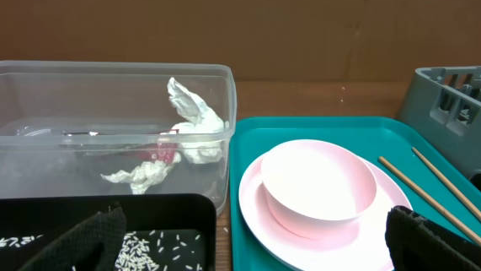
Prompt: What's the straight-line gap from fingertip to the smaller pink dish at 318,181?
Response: 9.3 in.

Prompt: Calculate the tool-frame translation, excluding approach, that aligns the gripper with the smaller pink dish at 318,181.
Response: 2.8 in to the right, then 5.1 in down.

